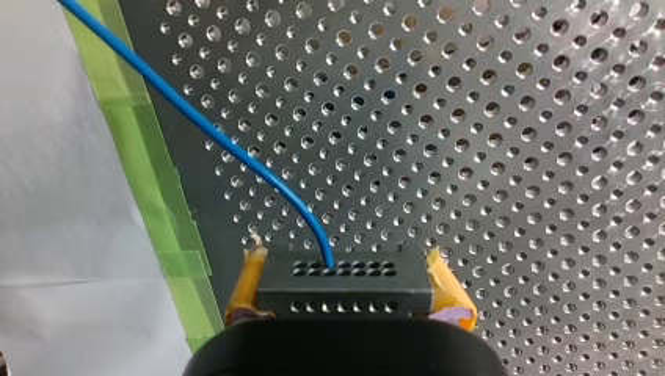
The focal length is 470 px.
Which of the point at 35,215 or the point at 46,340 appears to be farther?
the point at 46,340

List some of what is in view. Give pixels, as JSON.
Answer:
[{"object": "blue cable", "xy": [212, 129]}, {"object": "black connector", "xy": [342, 282]}]

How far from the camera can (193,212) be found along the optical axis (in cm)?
36.4

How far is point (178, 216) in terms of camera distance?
1.208ft

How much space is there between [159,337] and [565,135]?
0.376m

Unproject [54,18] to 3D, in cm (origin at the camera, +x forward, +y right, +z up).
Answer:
(31.1, -18.5, 12.1)

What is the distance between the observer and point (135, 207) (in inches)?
14.70

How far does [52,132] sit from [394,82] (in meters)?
0.258

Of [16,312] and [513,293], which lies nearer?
[513,293]

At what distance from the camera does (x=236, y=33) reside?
29.5 centimetres

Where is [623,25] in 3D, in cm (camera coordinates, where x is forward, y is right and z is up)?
(26.0, 15.9, 9.7)

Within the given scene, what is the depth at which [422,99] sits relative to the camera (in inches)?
11.64

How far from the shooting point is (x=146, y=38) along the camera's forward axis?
30.6 cm

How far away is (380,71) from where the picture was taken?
0.292 meters

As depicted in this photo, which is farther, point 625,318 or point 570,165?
point 625,318

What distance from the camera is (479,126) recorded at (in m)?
0.301

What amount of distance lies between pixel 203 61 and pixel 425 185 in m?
0.168

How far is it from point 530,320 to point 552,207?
0.098 meters
